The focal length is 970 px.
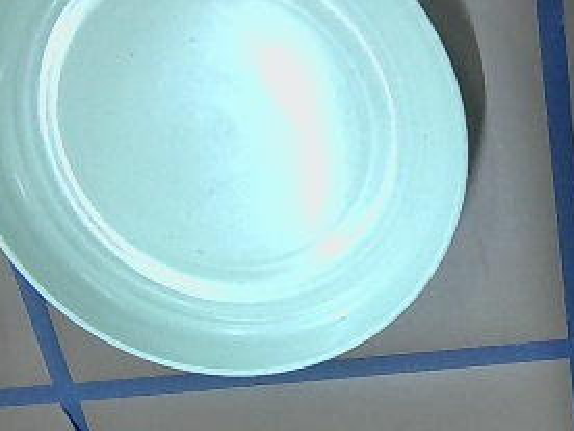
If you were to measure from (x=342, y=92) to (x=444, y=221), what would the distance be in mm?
63

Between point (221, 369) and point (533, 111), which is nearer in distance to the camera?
point (533, 111)

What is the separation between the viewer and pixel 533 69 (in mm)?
364

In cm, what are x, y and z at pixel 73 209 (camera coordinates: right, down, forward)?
(-8.6, -0.2, 41.7)

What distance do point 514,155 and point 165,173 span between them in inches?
5.57

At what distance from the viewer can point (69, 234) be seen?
419 millimetres

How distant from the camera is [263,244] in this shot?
0.410m

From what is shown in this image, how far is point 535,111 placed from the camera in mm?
370

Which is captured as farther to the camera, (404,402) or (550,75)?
(404,402)

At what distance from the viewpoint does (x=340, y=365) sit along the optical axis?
0.435 meters

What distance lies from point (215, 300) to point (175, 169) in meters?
0.059

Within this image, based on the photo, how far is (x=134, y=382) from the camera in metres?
0.461

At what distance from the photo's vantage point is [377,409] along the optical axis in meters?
0.441

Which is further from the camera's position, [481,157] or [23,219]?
[23,219]

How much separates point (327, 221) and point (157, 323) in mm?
87

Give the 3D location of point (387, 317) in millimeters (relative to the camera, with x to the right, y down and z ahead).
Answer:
(40, 41, 389)

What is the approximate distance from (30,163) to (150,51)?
6.9cm

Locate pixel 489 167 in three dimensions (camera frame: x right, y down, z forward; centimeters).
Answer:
(8.1, -1.9, 38.4)

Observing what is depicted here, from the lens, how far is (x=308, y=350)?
408 mm

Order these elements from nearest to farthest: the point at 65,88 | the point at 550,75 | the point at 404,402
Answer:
the point at 550,75 < the point at 65,88 < the point at 404,402

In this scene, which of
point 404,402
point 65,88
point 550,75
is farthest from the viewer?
point 404,402

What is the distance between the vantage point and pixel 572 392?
0.417 m

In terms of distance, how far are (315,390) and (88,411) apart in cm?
11.0
